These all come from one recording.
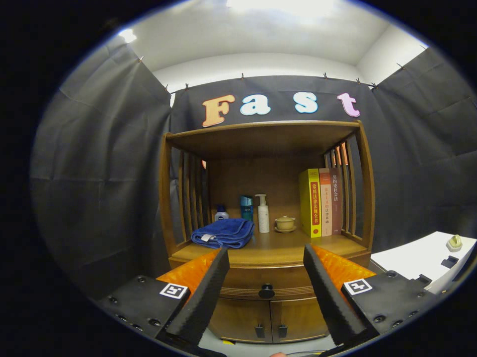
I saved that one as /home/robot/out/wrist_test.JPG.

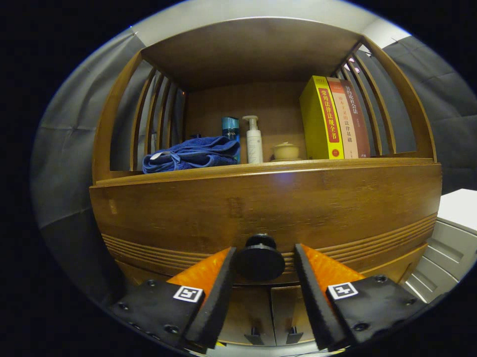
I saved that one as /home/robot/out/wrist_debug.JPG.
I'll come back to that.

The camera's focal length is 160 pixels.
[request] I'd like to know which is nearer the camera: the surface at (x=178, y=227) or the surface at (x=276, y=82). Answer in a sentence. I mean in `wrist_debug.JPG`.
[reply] For the surface at (x=178, y=227) versus the surface at (x=276, y=82), closer to the camera is the surface at (x=178, y=227).
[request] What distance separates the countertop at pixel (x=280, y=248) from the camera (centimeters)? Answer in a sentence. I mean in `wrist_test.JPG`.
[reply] The range from the camera to the countertop at pixel (x=280, y=248) is 46.0cm.
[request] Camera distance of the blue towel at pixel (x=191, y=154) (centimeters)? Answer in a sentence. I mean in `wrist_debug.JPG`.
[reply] From where the picture was taken, the blue towel at pixel (x=191, y=154) is about 27.4cm away.
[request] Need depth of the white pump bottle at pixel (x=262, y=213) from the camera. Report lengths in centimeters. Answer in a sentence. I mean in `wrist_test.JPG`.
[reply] The range from the camera to the white pump bottle at pixel (x=262, y=213) is 67.9cm.
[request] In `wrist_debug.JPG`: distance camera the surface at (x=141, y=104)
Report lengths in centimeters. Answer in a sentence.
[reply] In camera coordinates, the surface at (x=141, y=104) has a depth of 33.0cm.
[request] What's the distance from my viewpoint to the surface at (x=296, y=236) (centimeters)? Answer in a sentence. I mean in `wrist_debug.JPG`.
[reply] The distance from the camera to the surface at (x=296, y=236) is 13.3cm.
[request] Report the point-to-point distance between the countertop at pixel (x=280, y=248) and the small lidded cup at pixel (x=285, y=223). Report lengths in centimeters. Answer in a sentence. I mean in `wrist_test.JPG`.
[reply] A straight line from the countertop at pixel (x=280, y=248) to the small lidded cup at pixel (x=285, y=223) would be 17.9cm long.
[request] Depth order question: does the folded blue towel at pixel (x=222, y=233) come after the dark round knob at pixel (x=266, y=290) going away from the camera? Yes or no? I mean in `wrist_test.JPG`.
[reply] Yes.
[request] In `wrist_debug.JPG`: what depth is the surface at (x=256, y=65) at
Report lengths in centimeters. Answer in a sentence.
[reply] Looking through the camera, the surface at (x=256, y=65) is about 41.5cm away.
